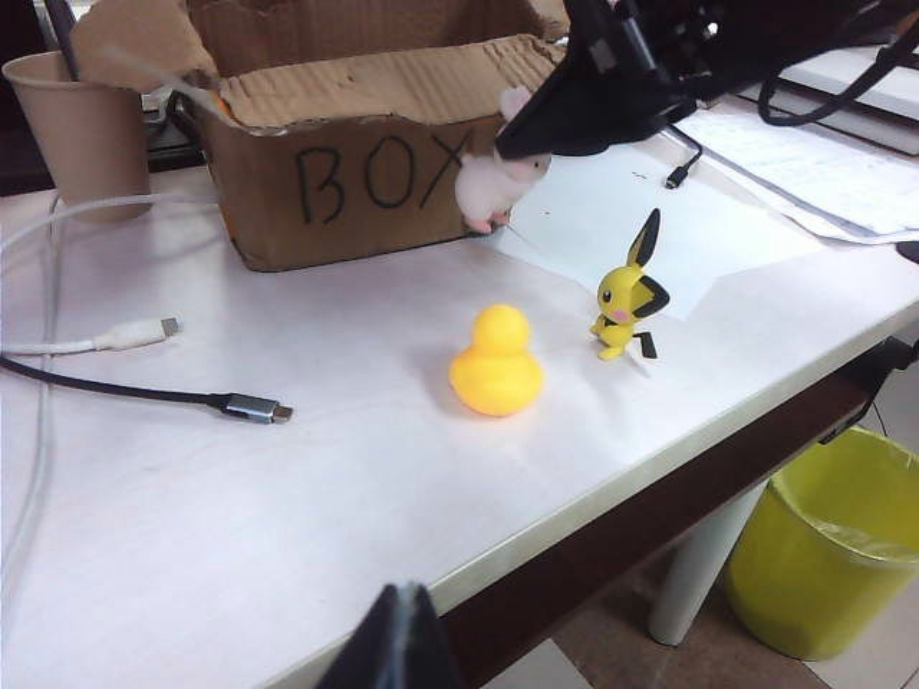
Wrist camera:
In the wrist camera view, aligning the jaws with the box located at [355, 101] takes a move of 4.6 centimeters to the left and 3.3 centimeters up.
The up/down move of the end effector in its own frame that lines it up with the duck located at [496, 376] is 7.6 centimeters down.
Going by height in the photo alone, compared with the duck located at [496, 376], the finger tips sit lower.
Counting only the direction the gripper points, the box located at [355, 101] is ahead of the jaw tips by 24.9 centimeters.
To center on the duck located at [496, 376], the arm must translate right.
